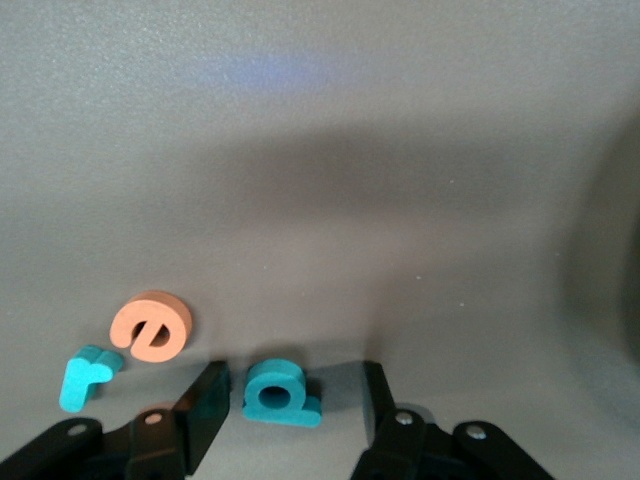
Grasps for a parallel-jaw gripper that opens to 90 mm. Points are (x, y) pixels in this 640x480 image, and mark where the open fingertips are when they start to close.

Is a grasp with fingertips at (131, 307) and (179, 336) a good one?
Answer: No

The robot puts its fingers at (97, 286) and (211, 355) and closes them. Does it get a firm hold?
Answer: Yes

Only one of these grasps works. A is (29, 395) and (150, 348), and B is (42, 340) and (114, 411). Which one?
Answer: B

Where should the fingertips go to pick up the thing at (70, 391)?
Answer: [[23, 335], [150, 406]]

